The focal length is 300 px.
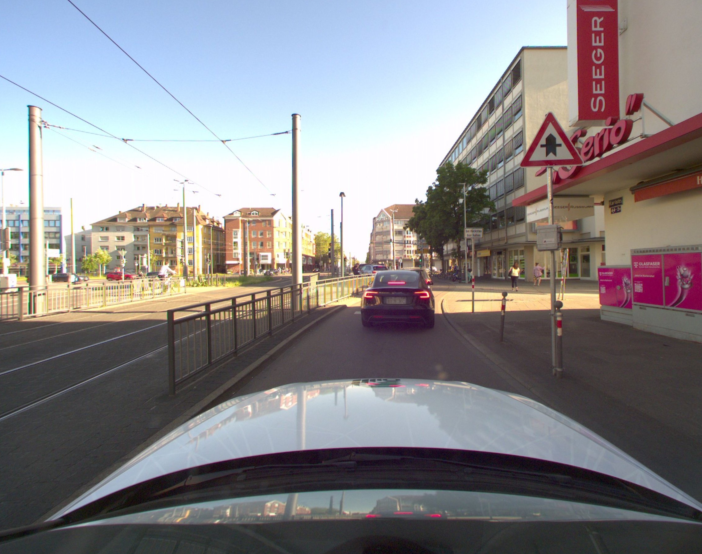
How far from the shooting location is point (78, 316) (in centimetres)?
1011

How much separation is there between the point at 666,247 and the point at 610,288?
1773mm

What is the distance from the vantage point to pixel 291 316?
25.1ft

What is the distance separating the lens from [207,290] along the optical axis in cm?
1999

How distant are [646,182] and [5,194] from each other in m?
35.6

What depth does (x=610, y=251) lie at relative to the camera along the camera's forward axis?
7.30 metres

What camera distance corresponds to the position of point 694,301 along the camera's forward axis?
492 cm

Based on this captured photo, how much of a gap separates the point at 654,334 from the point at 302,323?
24.4 ft

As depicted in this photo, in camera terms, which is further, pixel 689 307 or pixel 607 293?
pixel 607 293

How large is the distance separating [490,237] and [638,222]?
2703cm

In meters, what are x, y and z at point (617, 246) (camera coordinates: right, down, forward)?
(6.75, -0.77, 7.06)

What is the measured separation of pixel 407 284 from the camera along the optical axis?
6889 millimetres

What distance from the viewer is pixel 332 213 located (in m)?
26.2

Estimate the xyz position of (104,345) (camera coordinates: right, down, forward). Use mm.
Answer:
(-4619, 1266, 6076)

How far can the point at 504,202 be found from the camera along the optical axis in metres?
28.3

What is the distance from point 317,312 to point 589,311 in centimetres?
823

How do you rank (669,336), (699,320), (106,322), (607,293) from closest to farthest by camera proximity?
(699,320), (669,336), (607,293), (106,322)

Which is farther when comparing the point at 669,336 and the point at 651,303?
the point at 651,303

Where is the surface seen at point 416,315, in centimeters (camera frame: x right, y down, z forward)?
(154, 85, 681)

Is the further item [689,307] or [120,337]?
[120,337]

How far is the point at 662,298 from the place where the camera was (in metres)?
5.49

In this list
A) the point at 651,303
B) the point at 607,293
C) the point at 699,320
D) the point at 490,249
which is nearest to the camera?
the point at 699,320

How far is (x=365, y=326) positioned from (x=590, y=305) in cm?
839
